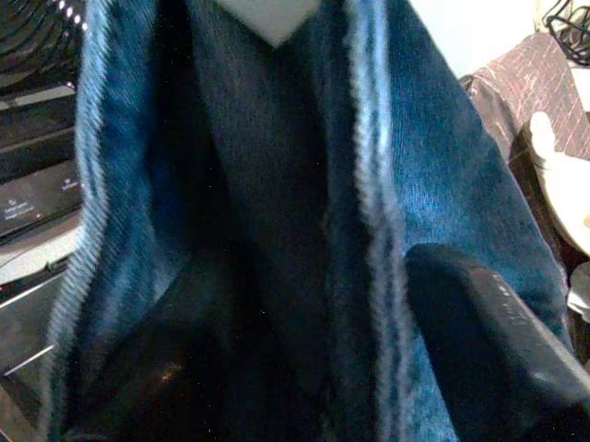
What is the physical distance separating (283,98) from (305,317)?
5.2 cm

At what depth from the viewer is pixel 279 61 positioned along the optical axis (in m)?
0.077

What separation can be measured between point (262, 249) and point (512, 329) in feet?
0.180

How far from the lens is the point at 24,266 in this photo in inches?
22.73

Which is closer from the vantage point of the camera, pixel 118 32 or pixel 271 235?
pixel 118 32

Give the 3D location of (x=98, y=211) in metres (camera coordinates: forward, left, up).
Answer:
(0.064, 0.034, 0.002)

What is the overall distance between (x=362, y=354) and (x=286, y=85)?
5.7 cm

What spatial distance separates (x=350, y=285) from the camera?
7.2cm

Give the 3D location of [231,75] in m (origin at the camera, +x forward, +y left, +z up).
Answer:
(0.079, 0.014, 0.031)

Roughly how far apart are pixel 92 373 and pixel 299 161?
0.188 feet

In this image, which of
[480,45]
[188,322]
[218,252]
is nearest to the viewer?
[188,322]

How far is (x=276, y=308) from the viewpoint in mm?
94

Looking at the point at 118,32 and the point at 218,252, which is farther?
the point at 218,252

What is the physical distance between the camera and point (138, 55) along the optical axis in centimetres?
6.7

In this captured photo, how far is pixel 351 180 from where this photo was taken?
0.205 feet

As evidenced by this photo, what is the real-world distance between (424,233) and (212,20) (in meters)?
0.079

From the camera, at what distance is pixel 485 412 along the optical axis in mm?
62

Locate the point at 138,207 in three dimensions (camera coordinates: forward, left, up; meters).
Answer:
(0.074, 0.031, 0.003)

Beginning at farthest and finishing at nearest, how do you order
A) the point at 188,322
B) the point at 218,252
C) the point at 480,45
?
the point at 480,45, the point at 218,252, the point at 188,322

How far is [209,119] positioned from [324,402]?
71 mm

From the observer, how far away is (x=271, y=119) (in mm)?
82

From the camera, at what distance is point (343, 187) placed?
0.064 metres
